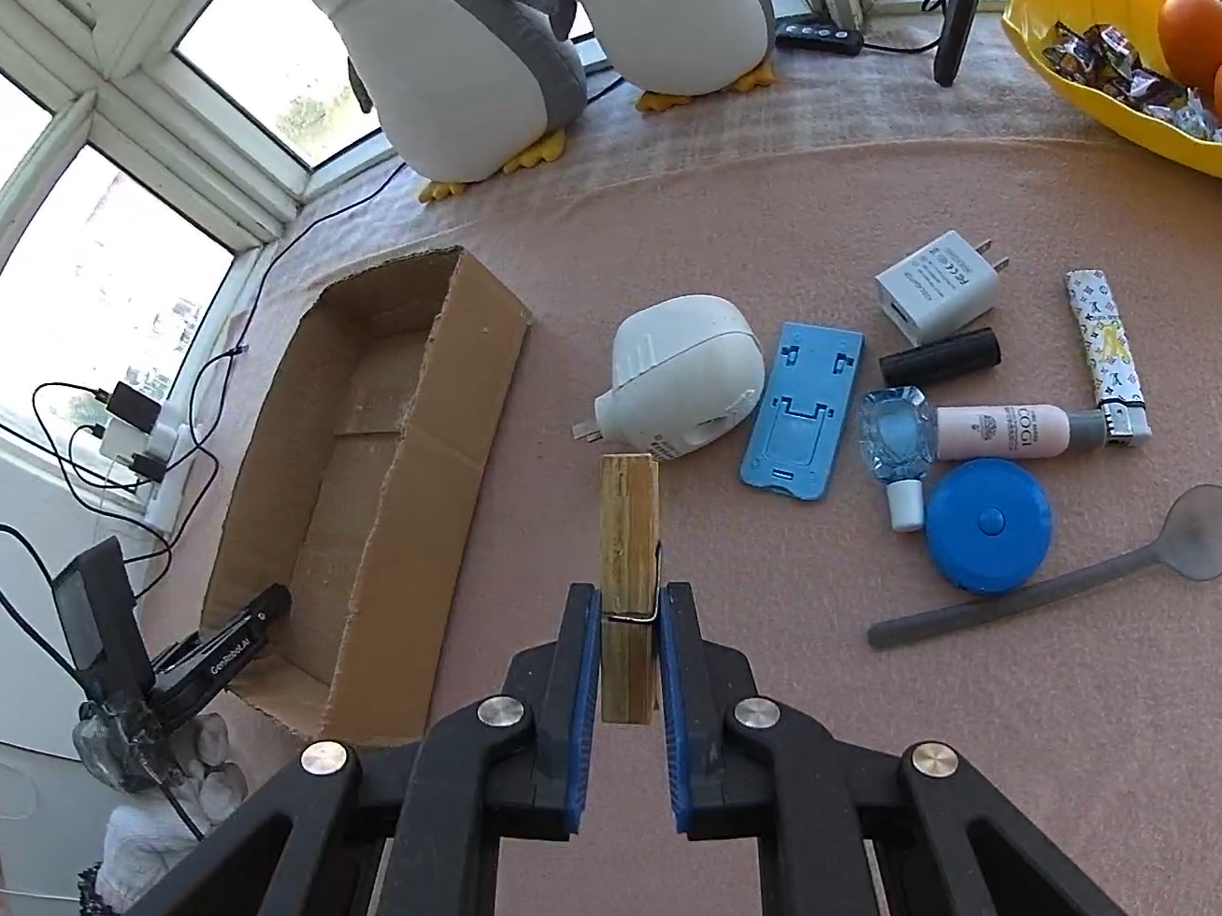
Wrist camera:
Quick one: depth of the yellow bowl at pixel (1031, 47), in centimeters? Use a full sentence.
The depth of the yellow bowl at pixel (1031, 47) is 20.1 cm.
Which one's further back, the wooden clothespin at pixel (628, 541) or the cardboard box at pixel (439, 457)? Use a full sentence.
Checking the wooden clothespin at pixel (628, 541) against the cardboard box at pixel (439, 457), the farther from the camera turns out to be the cardboard box.
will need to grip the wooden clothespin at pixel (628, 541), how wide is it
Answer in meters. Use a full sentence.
Width-wise, the wooden clothespin at pixel (628, 541) comes in at 0.013 m.
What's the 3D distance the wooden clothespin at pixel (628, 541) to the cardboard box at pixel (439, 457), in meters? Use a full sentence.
The direct distance between the wooden clothespin at pixel (628, 541) and the cardboard box at pixel (439, 457) works out to 0.168 m.
